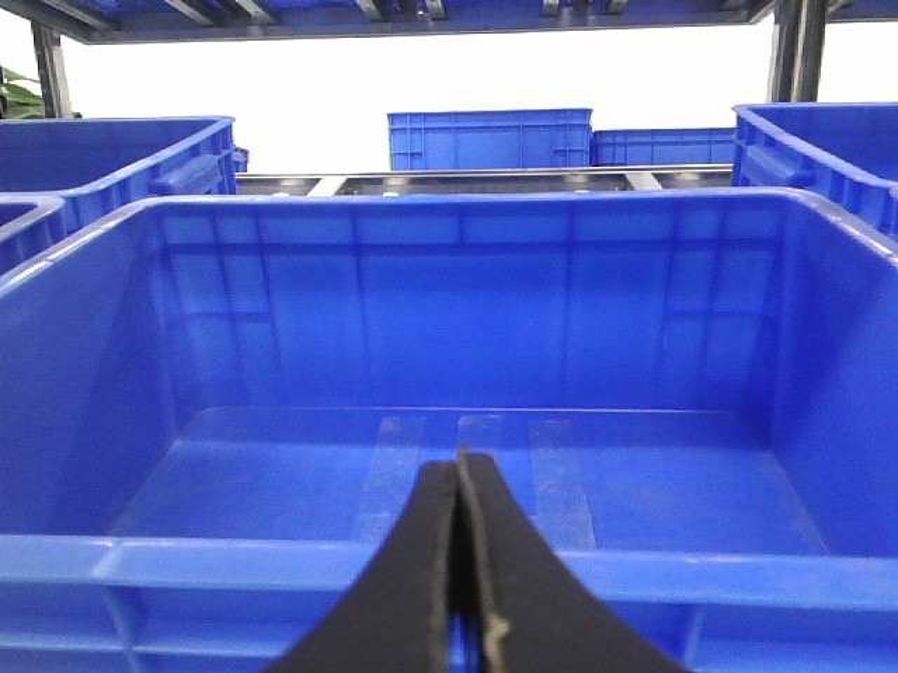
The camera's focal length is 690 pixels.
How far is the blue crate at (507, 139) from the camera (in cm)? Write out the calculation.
Physical span ≈ 42.1 cm
Edges: (391, 141), (589, 137)
Span in pixels = √((589 − 391)² + (141 − 137)²) = 198 px
Distance = focal length × physical span ÷ span in pixels = 690 × 42.1 ÷ 198 = 146.7 cm
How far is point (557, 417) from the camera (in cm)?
49.1
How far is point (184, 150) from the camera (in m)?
0.628
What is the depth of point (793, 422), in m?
0.421
